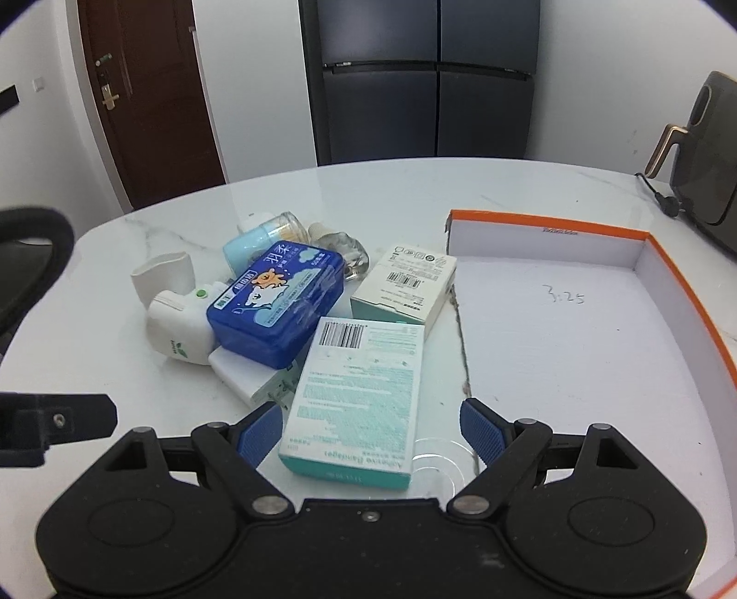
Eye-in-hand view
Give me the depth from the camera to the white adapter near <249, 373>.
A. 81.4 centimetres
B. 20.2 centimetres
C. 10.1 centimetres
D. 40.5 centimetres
B.

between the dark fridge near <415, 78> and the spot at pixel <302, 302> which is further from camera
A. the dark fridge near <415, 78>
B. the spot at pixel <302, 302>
A.

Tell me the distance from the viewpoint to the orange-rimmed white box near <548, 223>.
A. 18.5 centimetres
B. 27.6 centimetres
B.

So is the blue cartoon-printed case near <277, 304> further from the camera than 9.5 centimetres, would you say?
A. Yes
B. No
A.

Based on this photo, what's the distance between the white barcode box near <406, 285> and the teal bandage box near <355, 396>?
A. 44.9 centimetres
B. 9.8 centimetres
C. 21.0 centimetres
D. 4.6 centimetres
B.

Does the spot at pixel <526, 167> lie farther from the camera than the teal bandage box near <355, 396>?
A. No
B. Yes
B.

